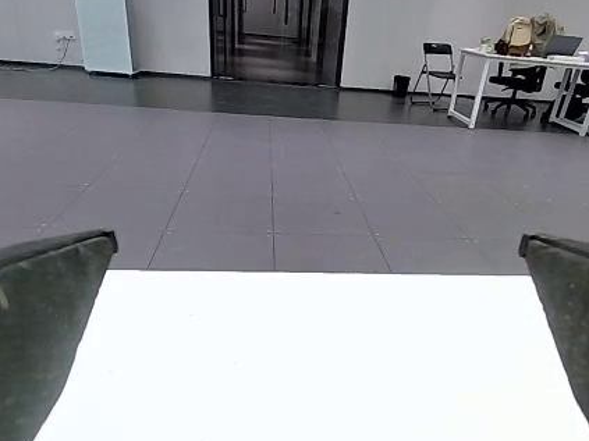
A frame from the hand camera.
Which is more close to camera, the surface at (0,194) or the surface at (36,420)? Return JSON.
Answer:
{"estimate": "surface at (36,420)"}
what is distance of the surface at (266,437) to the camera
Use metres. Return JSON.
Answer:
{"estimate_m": 0.319}
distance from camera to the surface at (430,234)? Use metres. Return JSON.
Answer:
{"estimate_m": 1.655}
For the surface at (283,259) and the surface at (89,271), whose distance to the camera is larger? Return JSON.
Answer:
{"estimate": "surface at (283,259)"}
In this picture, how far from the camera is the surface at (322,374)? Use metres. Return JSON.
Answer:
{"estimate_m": 0.369}
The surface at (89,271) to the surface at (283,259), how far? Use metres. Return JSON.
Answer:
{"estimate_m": 1.354}
